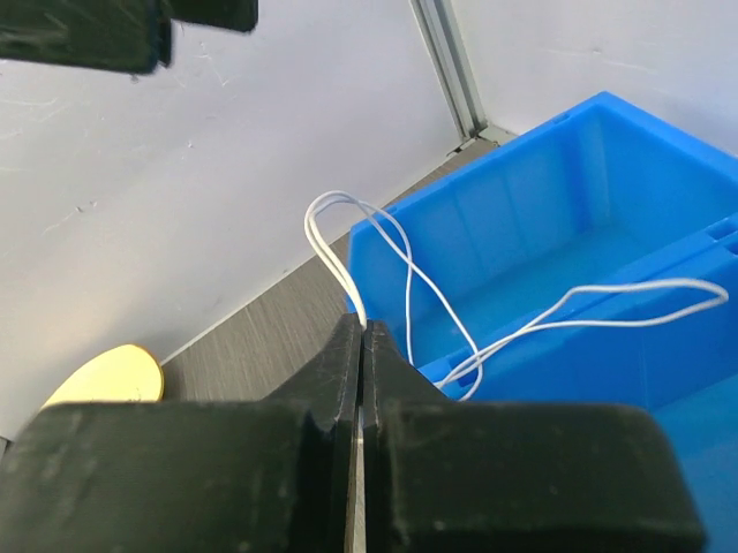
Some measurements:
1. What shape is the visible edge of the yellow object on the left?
Its visible edge is rounded.
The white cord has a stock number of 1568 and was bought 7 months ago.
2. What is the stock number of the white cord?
Stock number 1568
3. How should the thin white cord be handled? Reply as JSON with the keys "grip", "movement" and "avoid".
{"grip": "hold it firmly without crushing it", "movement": "lift slowly so the loops can come free", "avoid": "sharp bends, hard tugs and snagging on nearby edges"}
4. What's the distance from my viewpoint to point (649, 292)? Answer in cm. Tell me briefly.
Maybe 20.1 centimeters.
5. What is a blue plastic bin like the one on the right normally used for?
It is normally used for storing, sorting or carrying things.
